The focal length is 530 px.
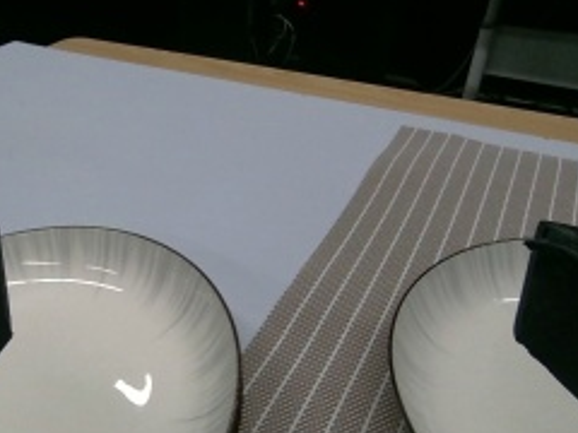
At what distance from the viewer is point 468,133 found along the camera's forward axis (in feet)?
1.43

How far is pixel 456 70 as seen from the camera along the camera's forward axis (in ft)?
5.52

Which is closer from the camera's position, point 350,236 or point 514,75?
point 350,236

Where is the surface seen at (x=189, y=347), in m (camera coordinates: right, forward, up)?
(-0.043, 0.222, -0.057)

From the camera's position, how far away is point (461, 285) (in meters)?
0.28

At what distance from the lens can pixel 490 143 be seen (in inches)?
16.47

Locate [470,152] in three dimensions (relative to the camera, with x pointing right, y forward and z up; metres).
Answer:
(0.131, 0.405, 0.047)

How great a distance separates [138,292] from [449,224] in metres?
0.19

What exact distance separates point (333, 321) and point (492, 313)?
0.256 feet

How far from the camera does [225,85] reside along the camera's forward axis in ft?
1.66

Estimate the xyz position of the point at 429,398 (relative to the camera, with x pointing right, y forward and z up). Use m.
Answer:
(0.058, 0.228, -0.076)

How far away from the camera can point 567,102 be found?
1582mm

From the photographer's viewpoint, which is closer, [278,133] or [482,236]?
[482,236]

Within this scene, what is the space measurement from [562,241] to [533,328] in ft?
0.05

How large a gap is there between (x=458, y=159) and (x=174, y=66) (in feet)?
1.14

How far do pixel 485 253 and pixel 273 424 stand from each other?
0.15 metres

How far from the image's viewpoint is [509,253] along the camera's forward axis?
29.5cm

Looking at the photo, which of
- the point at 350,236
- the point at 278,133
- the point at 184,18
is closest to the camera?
the point at 350,236

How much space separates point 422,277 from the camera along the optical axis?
0.873 feet

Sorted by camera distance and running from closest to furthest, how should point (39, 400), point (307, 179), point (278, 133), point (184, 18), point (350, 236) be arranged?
point (39, 400) < point (350, 236) < point (307, 179) < point (278, 133) < point (184, 18)

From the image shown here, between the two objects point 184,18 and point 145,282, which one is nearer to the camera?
point 145,282

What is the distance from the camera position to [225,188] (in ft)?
1.18

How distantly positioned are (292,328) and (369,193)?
132 millimetres
